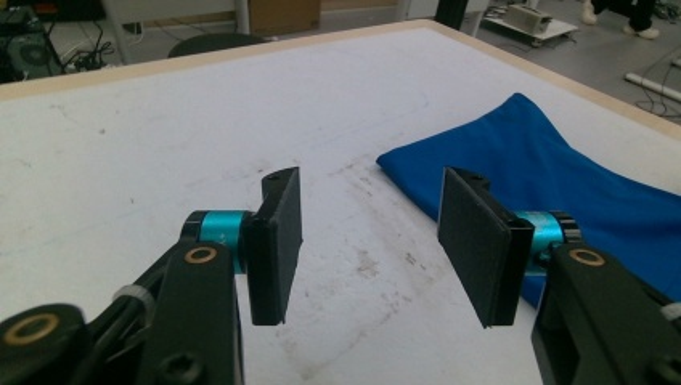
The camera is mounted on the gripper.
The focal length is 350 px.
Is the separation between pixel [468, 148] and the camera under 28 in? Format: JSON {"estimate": true}
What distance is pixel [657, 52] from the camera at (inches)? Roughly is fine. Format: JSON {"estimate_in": 105}
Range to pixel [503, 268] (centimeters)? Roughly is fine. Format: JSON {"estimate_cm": 8}
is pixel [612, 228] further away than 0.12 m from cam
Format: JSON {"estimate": true}
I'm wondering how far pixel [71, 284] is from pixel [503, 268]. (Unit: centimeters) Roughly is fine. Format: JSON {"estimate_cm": 23}
